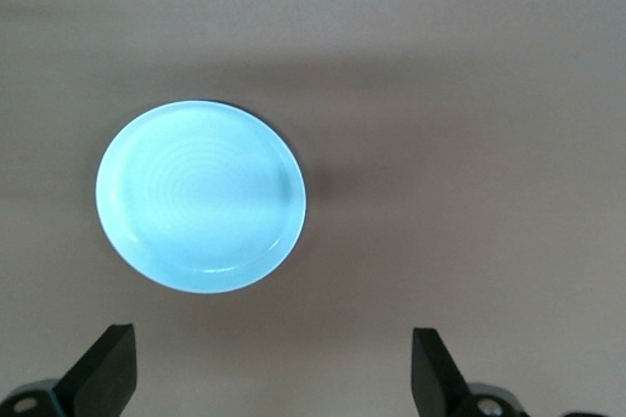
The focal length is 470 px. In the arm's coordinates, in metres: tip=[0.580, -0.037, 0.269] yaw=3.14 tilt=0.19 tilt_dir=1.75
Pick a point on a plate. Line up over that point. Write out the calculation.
Plate: pixel (202, 191)
Spot straight below the gripper: (283, 147)
Offset right in the image ~ -0.076 m
Offset up in the image ~ -0.042 m
Image right, in the arm's axes = (cos(yaw), sin(yaw)) = (cos(3.14), sin(3.14)) = (-1.000, 0.002)
Image up, in the arm's axes = (-sin(yaw), cos(yaw)) = (-0.002, -1.000)
Move = offset right * image right + offset up * image up = -0.076 * (-1.000, 0.002) + (-0.042) * (-0.002, -1.000) = (0.076, 0.042) m
Goal = tip + move = (0.580, -0.037) + (0.076, 0.042) = (0.656, 0.005) m
Length of the move = sqrt(0.076**2 + 0.042**2) = 0.087 m
Lined up before moving (within 0.02 m)? 0.087 >= 0.02, so no
